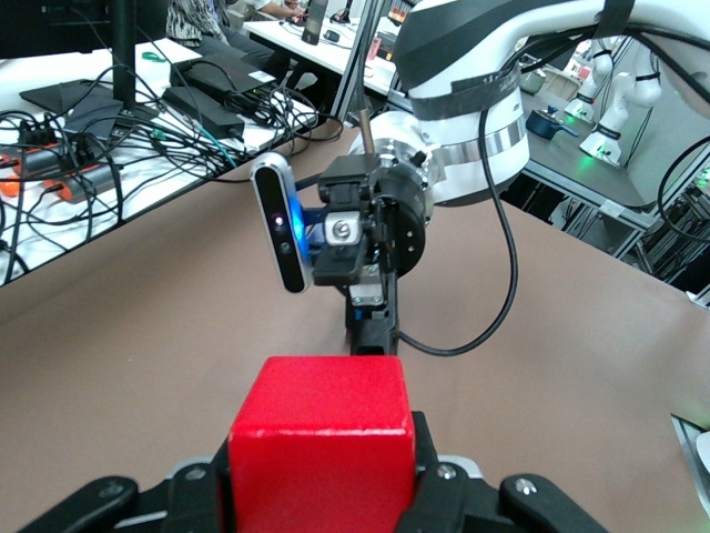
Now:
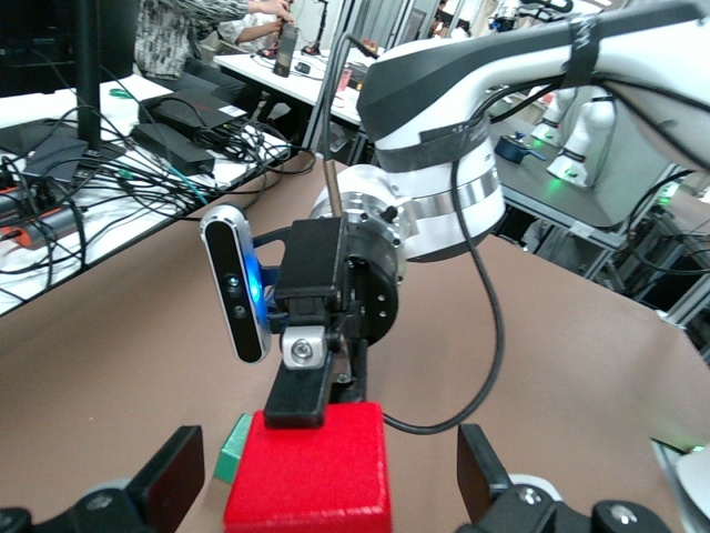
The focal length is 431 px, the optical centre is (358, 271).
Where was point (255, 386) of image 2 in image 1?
[281, 341]
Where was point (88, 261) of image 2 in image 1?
[124, 216]
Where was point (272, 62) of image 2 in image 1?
[301, 29]
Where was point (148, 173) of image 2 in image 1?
[180, 134]
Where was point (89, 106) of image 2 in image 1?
[125, 65]
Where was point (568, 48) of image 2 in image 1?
out of view
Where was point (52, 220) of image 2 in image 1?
[92, 175]
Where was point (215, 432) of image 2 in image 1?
[244, 379]
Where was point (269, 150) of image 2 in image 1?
[297, 117]
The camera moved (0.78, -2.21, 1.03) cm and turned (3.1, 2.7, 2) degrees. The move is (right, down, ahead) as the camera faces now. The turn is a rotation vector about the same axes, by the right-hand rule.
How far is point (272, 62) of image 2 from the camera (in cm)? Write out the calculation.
Same point in image 1: (301, 29)
Lens distortion: small
Corrected for the turn = (301, 29) rotated by (-3.1, -2.7, -2) degrees = (274, 59)
Shift in y = 59 − 62 = -3 px, too small to triangulate
Estimated depth ≈ 255.2 cm
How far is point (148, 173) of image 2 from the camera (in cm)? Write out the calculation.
Same point in image 1: (180, 134)
Lens distortion: small
Corrected for the turn = (180, 134) rotated by (-3.1, -2.7, -2) degrees = (154, 163)
Shift in y = 163 − 173 = -10 px
Pixels from centre = 163 − 271 = -108 px
Depth = (focal length × move down − pixels from centre × move ahead) ÷ shift = (431 × (-2.21) − (-108) × 1.03) ÷ (-10) = (-952.51 − (-111.24)) ÷ (-10) = -841.27 ÷ (-10) = 84.1 cm
